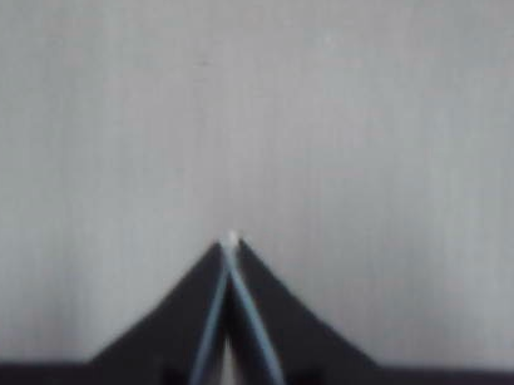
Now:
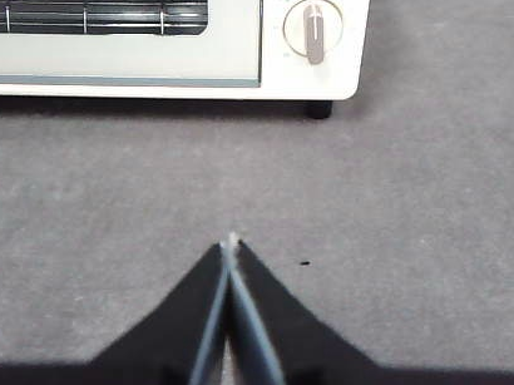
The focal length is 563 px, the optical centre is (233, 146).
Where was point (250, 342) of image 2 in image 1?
on the gripper
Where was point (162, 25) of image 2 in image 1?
out of view
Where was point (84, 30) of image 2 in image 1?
out of view
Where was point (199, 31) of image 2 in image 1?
out of view
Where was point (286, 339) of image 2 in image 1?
on the gripper
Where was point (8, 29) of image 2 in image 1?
out of view
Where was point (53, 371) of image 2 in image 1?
on the gripper
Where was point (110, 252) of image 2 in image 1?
out of view
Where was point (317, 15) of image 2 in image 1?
out of view
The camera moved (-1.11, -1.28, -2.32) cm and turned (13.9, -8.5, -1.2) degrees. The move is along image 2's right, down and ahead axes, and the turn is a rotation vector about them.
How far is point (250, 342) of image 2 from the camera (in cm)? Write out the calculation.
Match in image 1: it moves with the camera, so can't triangulate
Depth by eye ≈ 9.6 cm
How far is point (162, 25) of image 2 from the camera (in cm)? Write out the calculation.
Match in image 1: out of view, so can't triangulate
Depth by eye ≈ 35.6 cm
